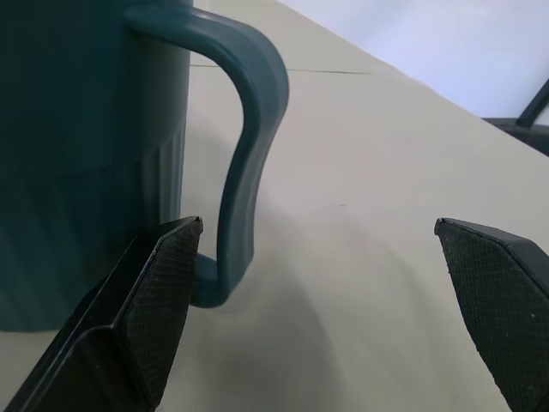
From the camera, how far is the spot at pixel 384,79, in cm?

38.1

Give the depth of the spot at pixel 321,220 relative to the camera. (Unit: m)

0.160

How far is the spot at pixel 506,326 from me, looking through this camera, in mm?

68

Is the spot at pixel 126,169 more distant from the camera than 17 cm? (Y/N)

N

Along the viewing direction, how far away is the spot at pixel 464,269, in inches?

3.3

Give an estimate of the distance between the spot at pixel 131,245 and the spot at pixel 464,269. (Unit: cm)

8.0

